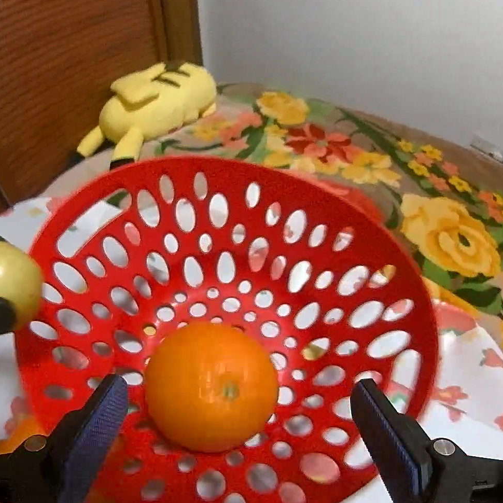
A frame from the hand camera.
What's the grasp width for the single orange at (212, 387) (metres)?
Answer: 0.073m, roughly.
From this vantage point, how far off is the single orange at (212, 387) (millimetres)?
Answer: 147mm or so.
